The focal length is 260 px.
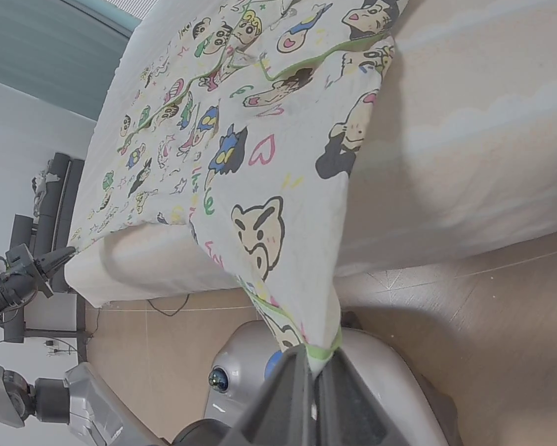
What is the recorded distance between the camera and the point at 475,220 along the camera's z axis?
0.152 m

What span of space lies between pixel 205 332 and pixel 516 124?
3.168ft

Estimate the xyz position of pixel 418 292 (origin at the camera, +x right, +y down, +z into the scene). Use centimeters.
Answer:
(28.6, 14.5, 47.0)

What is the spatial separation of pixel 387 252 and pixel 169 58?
51.2 centimetres

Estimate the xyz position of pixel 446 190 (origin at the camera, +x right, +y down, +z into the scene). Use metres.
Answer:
(0.101, -0.019, 0.135)

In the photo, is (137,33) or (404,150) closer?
(404,150)

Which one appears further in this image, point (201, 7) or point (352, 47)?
point (201, 7)

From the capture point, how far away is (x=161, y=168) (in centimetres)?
32.8

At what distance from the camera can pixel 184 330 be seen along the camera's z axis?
950mm

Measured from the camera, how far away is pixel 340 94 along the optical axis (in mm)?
134

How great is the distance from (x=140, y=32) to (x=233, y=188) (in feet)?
4.720

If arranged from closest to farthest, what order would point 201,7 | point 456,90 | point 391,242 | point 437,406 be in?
1. point 456,90
2. point 391,242
3. point 437,406
4. point 201,7

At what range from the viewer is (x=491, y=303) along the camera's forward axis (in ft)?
1.215

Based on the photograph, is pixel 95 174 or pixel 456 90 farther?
pixel 95 174

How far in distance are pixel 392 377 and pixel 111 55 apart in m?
2.443

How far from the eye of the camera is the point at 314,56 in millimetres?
167

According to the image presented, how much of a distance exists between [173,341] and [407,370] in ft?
3.218

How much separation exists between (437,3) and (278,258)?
213 millimetres

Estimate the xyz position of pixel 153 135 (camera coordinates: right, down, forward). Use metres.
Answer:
(-0.204, -0.138, 0.383)

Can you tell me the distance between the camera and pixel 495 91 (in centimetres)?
10.2

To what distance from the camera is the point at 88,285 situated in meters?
0.660

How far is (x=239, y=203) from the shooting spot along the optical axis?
0.471 feet

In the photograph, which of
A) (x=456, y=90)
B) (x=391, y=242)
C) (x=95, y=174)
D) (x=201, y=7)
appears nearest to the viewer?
(x=456, y=90)
